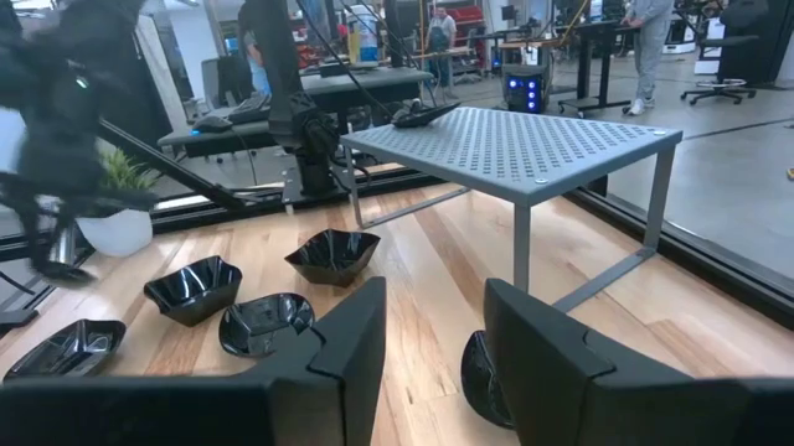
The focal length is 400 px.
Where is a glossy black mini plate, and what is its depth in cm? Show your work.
Position in the image: (263, 322)
Endpoints: (220, 337), (313, 313)
Size in pixels = sqrt((313 - 220)**2 + (337 - 313)**2) = 96 px
Actual size ~ 8.6 cm
Distance from the camera = focal length * actual size / size in pixels = 400 * 8.6 / 96 = 35.8 cm
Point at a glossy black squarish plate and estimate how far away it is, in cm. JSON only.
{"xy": [331, 258], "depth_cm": 49.4}
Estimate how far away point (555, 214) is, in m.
0.55
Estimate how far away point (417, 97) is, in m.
1.21
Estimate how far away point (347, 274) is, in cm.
44.4
